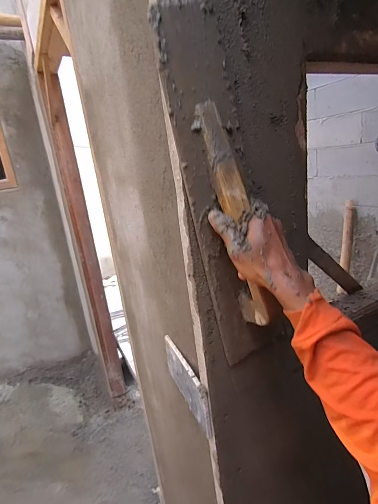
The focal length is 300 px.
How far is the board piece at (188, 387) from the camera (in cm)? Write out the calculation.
Opposite edges: (164, 339), (211, 424)
Real span ≈ 18.7 cm
Span in pixels = √((211 − 164)² + (424 − 339)²) = 97 px
Depth = focal length × real span ÷ span in pixels = 300 × 18.7 ÷ 97 = 57.8 cm
